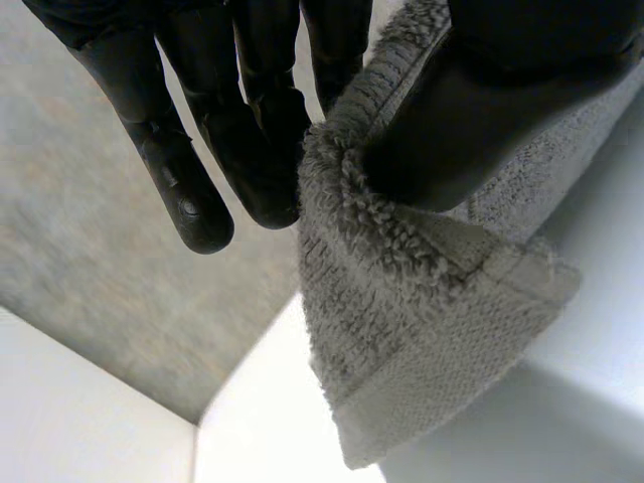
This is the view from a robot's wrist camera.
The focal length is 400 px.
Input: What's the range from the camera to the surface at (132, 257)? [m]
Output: 0.593 metres
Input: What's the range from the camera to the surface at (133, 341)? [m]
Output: 0.603 metres
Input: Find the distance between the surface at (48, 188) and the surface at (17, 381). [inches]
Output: 10.3 inches
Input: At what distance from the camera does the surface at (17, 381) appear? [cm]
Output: 45.8 centimetres
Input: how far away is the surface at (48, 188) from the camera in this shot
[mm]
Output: 555 millimetres
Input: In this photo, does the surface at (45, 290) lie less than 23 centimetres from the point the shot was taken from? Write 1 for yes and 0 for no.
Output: 0
